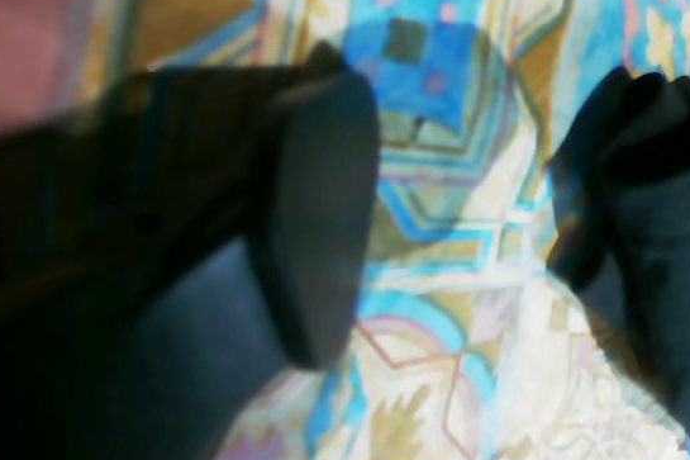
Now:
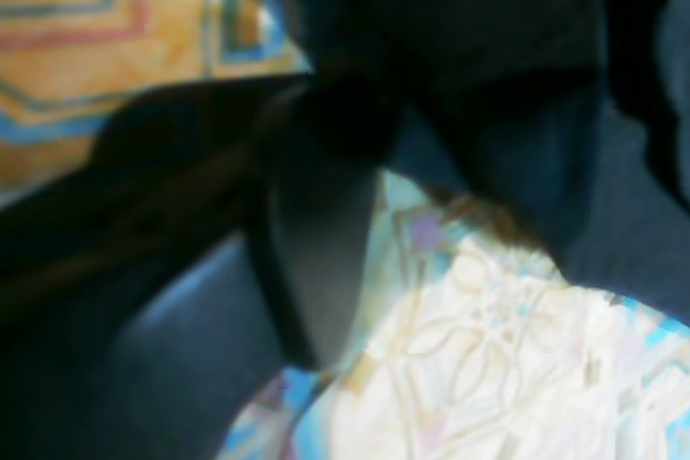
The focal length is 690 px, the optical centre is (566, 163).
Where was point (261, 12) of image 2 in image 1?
[543, 180]
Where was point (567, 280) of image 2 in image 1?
[661, 416]
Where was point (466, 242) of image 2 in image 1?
[606, 368]
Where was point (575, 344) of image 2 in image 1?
out of view
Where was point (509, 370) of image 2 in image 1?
out of view
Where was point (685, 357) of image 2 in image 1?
out of view
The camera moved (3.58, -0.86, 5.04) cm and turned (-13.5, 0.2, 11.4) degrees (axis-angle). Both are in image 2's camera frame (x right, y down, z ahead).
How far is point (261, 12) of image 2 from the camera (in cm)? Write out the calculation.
Match in image 1: (543, 180)
Lens distortion: small
Corrected for the turn = (543, 180) rotated by (13.5, -0.2, -11.4) degrees = (528, 21)
Shift in x = 528 − 261 = 267 px
Pixels from centre = 528 − 566 = -38 px
Depth = (focal length × move right − pixels from centre × move ahead) ÷ shift = (690 × 3.58 − (-38) × 5.04) ÷ 267 = (2470.2 − (-191.52)) ÷ 267 = 2661.72 ÷ 267 = 10.0 cm
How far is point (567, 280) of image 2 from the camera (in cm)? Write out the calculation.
Match in image 1: (661, 416)
Lens distortion: small
Corrected for the turn = (661, 416) rotated by (13.5, -0.2, -11.4) degrees = (684, 222)
Shift in x = 684 − 567 = 117 px
Pixels from centre = 684 − 566 = 118 px
Depth = (focal length × move right − pixels from centre × move ahead) ÷ shift = (690 × 3.58 − 118 × 5.04) ÷ 117 = (2470.2 − 594.72) ÷ 117 = 1875.48 ÷ 117 = 16.0 cm
